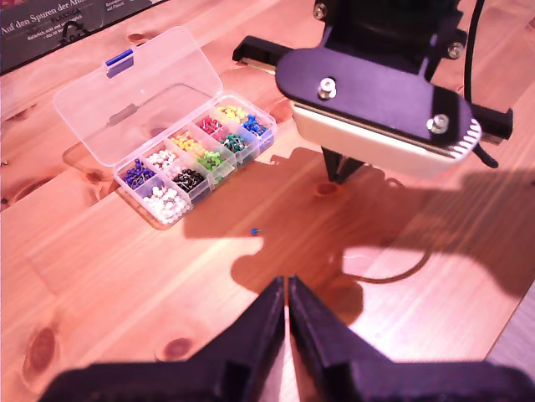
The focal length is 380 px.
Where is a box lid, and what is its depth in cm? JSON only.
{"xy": [147, 88], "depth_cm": 34.8}
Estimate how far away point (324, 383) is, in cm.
7.4
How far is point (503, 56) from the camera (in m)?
0.391
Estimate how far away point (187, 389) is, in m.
0.054
